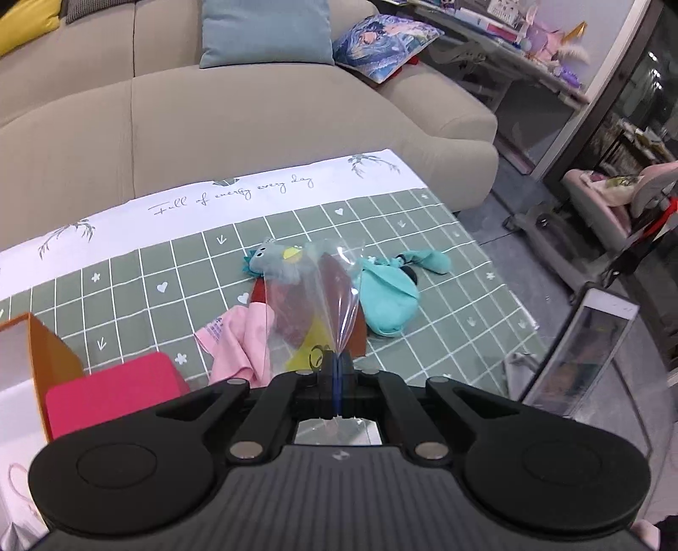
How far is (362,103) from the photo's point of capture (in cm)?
75.7

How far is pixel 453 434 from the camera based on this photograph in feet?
0.239

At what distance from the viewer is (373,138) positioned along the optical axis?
66.6cm

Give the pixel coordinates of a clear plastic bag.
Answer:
(314,296)

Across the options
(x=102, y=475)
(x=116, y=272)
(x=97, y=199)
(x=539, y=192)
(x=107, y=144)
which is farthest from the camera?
(x=539, y=192)

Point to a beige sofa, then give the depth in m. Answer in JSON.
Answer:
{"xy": [254, 119], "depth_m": 0.592}

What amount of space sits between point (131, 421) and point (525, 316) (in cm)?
55.0

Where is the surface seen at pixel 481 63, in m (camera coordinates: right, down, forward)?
(0.563, -0.885, 0.943)

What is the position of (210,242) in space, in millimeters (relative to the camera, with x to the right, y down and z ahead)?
(-176, -57, 401)

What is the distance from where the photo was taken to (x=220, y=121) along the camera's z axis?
56.5 cm

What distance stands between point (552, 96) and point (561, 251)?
1028mm

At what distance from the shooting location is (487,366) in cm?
40.1

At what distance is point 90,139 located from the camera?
46.0 cm

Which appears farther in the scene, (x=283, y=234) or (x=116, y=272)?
(x=283, y=234)

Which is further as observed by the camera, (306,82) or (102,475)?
(306,82)

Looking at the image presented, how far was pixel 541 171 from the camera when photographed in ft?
5.588

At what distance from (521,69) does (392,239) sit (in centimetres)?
113.7

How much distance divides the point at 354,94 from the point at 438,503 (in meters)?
0.929

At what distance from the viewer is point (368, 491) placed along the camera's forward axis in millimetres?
49
